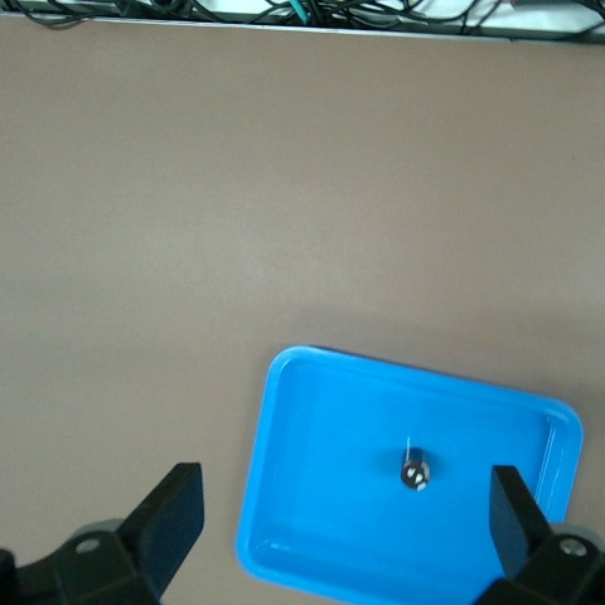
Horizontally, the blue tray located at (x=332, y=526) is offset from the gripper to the left.
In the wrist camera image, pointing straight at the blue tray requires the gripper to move down.
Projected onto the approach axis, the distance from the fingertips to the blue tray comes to 0.37 m.
